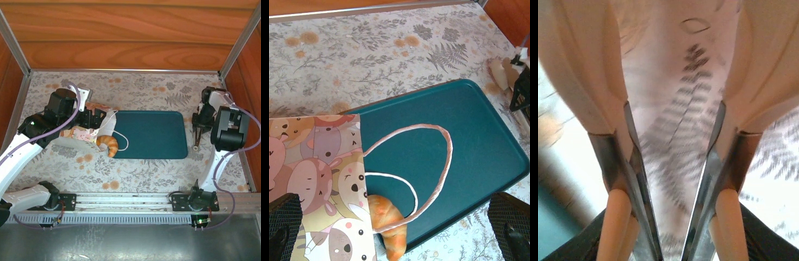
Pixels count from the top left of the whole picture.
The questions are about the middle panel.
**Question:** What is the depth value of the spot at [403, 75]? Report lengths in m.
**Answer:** Roughly 0.511 metres.

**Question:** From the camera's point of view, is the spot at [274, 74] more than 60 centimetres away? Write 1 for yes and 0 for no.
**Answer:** 0

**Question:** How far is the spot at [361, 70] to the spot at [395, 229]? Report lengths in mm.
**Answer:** ~338 millimetres

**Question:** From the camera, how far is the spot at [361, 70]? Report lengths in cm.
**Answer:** Roughly 48.1 centimetres.

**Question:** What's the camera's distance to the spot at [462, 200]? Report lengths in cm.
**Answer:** Roughly 41.2 centimetres.

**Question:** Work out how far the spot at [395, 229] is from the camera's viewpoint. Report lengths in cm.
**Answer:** Estimated at 31.4 centimetres.

